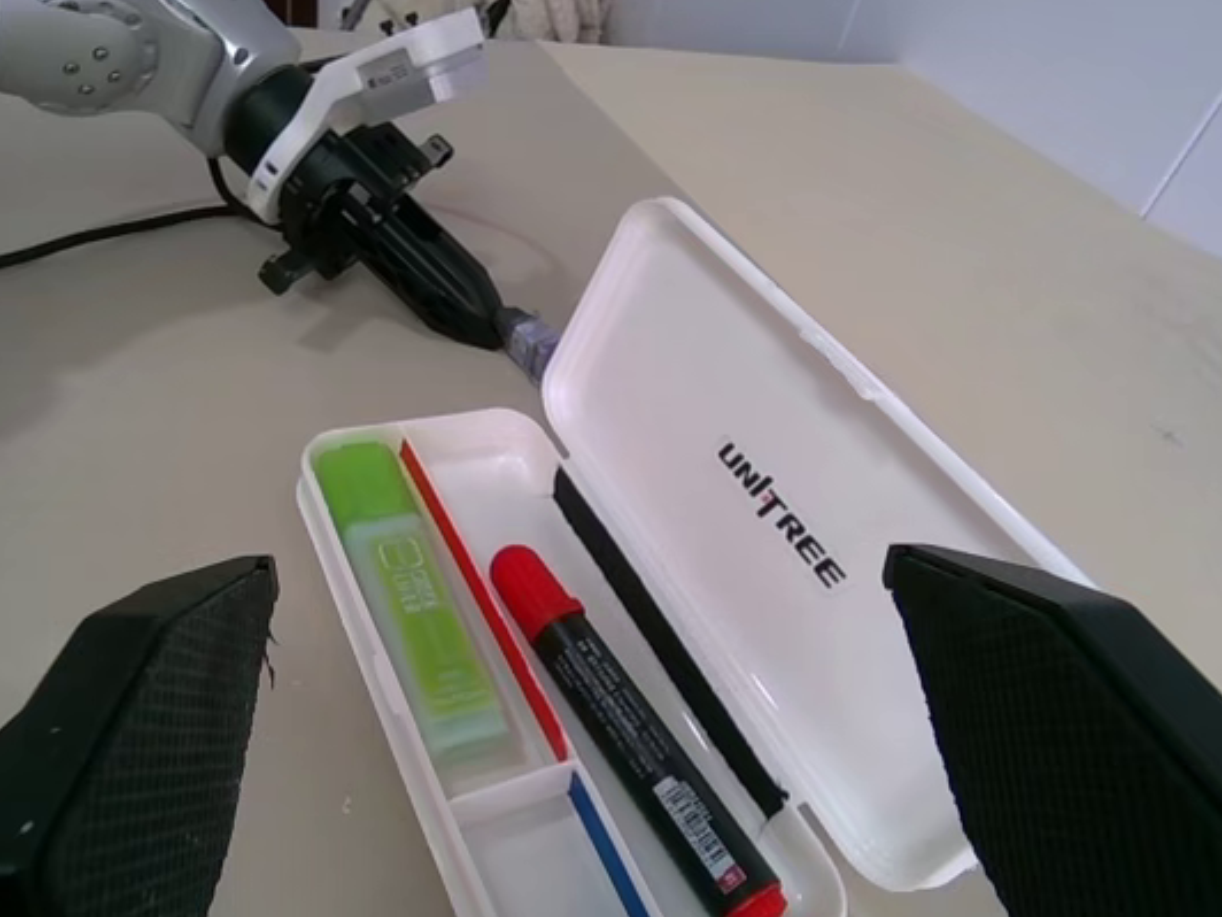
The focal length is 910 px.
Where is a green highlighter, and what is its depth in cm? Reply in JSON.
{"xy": [366, 486], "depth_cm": 29.0}
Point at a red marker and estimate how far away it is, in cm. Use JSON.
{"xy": [713, 851], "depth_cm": 22.6}
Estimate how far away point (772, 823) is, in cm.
24.4
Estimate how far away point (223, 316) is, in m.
0.383
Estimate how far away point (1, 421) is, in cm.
31.5
